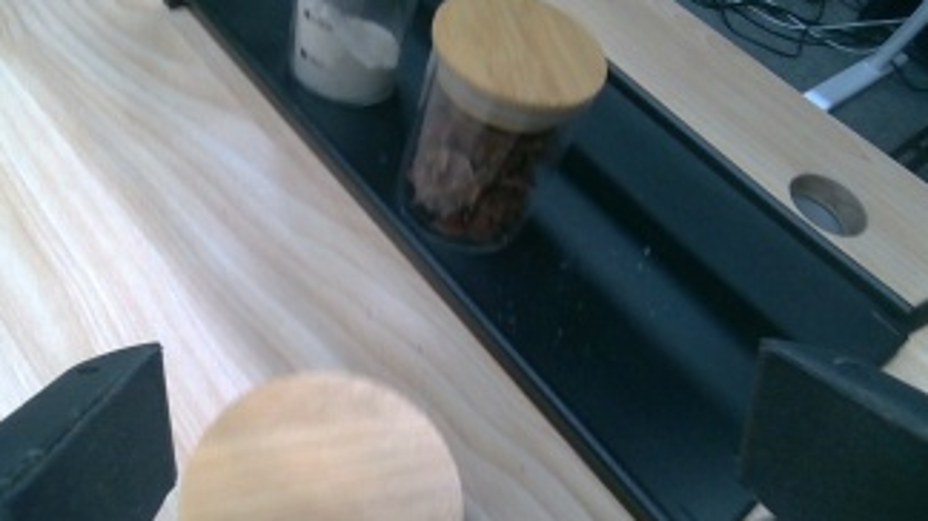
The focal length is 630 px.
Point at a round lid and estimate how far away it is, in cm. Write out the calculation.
Location: (319, 510)
Edge pixels: (179, 516), (462, 516)
Span in the image = 462 - 179 = 283 px
Actual span: about 6.6 cm
Distance from the camera = focal length * actual span / span in the image = 630 * 6.6 / 283 = 14.7 cm
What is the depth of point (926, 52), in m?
1.670
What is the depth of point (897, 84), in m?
1.632
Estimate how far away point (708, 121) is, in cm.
39.4
